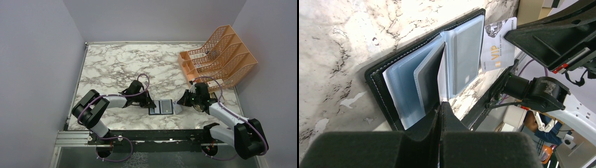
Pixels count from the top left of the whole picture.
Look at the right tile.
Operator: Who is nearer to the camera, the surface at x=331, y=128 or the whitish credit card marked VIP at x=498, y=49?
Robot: the surface at x=331, y=128
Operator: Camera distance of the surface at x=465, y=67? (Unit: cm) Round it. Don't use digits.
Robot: nineteen centimetres
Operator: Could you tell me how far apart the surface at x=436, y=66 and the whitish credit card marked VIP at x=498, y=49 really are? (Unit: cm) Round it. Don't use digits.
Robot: thirteen centimetres
